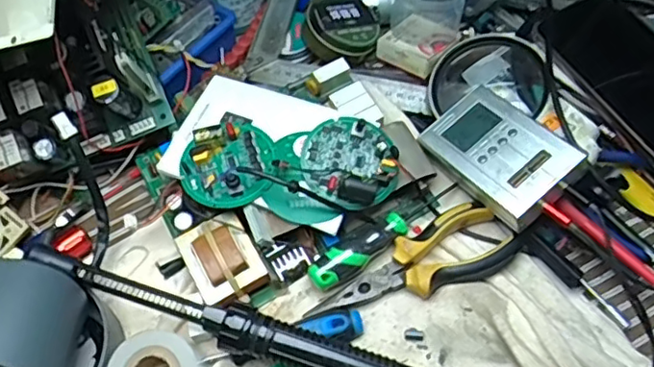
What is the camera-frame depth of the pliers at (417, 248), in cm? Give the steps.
Edge pixels: (309, 312), (491, 220)
Real span across the view ~ 14.6 cm
Span in pixels = sqrt((491 - 309)**2 + (312 - 220)**2) = 204 px
Focal length ~ 620 px
Distance from the camera = focal length * real span / span in pixels = 620 * 14.6 / 204 = 44.4 cm
